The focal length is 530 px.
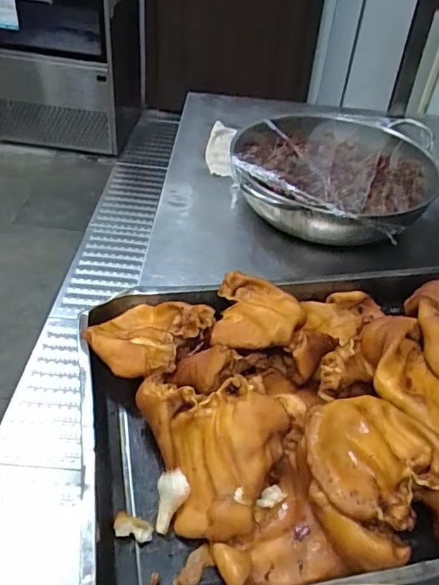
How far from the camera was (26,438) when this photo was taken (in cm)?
150.9

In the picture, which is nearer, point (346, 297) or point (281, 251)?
point (346, 297)

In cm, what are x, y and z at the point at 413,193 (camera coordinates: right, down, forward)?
(33.0, -16.7, 89.2)

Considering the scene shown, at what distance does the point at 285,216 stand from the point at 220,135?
40.1 cm

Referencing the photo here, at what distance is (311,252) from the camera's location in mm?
873

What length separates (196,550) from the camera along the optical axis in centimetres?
47.5

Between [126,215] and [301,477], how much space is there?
2018 mm

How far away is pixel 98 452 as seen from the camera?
56.6cm

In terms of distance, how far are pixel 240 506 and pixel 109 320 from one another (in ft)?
0.949

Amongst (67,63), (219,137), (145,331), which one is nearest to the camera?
(145,331)

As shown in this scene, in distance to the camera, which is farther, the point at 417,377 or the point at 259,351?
the point at 259,351

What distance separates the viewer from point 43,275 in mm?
2081

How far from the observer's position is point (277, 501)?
504mm

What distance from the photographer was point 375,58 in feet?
6.060

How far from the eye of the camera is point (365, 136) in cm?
103.4

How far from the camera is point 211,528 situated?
47.7cm

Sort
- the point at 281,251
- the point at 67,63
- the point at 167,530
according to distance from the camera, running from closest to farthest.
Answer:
the point at 167,530
the point at 281,251
the point at 67,63

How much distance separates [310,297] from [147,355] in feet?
0.854

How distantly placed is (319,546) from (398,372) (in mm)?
187

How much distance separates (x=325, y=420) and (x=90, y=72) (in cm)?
235.8

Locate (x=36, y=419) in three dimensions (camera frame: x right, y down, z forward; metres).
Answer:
(-0.533, 0.371, 1.547)

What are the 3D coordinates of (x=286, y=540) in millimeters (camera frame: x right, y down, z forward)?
(60, 222, 463)

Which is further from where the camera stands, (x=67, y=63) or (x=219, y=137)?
(x=67, y=63)
